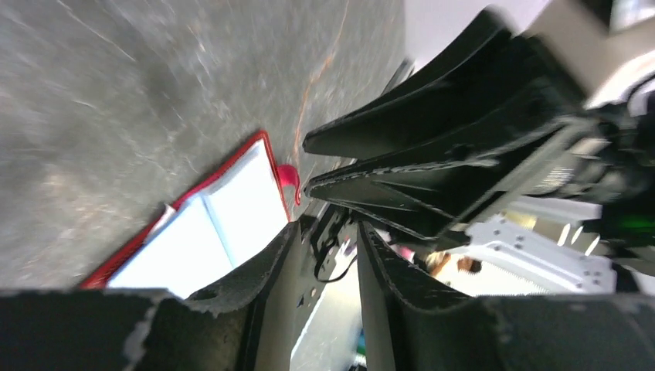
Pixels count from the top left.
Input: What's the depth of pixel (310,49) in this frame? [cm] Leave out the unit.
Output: 29.7
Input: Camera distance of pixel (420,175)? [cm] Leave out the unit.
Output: 17.3
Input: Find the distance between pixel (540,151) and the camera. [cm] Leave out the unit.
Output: 14.1
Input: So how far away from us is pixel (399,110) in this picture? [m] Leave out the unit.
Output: 0.183
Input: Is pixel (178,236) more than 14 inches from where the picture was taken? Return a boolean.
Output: false
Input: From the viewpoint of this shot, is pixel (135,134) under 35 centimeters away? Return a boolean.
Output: true
